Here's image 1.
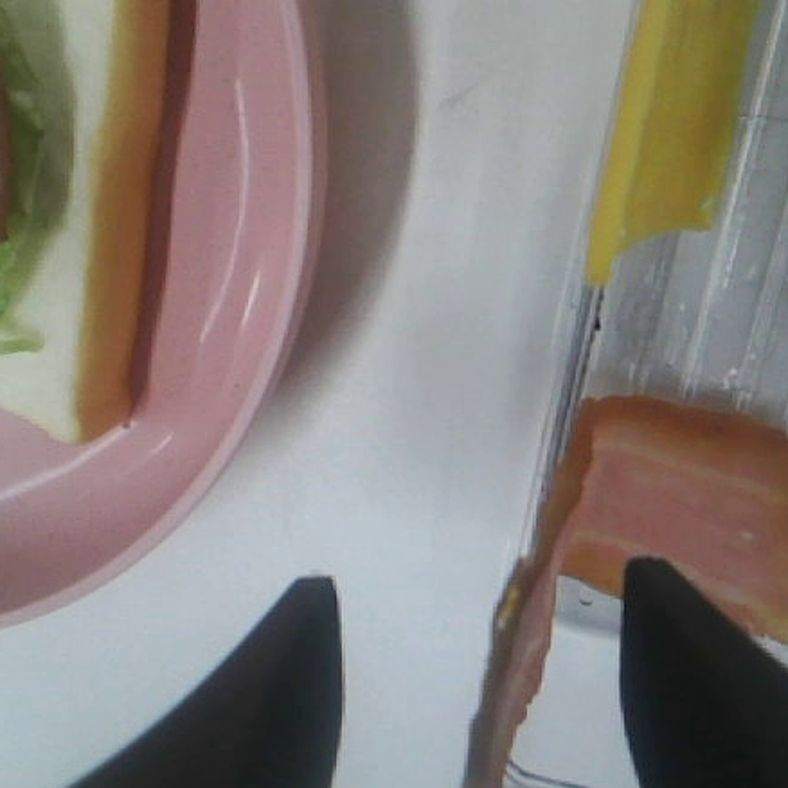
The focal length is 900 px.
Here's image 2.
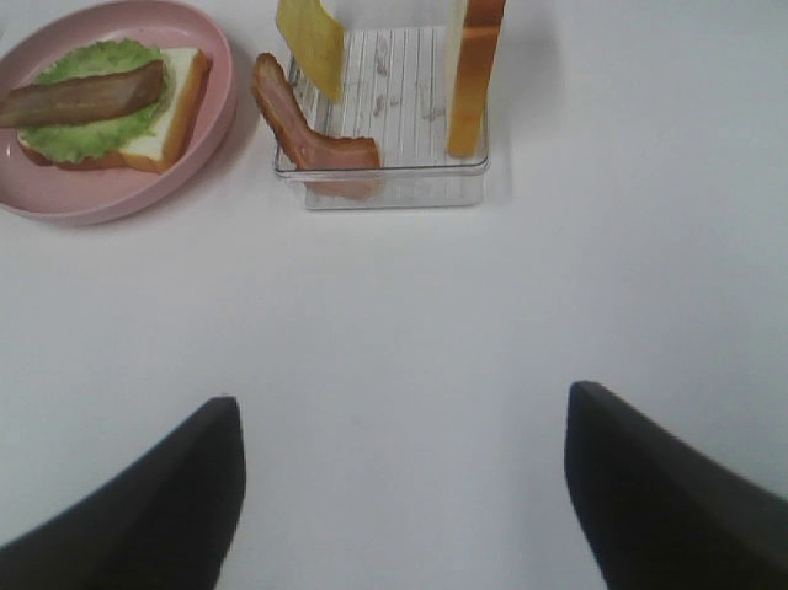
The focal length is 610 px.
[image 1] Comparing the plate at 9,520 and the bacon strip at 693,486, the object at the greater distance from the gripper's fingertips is the plate.
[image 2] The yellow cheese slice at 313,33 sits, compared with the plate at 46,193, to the right in the photo.
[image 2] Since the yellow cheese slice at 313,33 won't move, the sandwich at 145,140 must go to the right in the image to meet it.
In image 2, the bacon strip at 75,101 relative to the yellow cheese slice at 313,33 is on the left.
